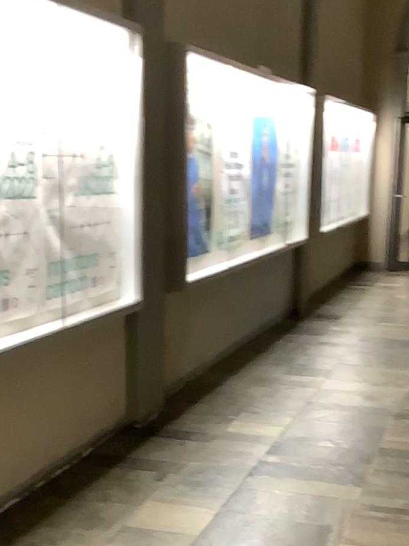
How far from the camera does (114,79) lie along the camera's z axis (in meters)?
4.89

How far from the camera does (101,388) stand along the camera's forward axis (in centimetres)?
495

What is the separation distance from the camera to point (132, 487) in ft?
14.6

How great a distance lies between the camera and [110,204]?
194 inches

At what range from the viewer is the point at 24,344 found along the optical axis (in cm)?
416

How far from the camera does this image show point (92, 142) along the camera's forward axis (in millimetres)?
4691

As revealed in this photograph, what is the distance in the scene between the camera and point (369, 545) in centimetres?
376

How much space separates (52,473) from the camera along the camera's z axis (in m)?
4.47
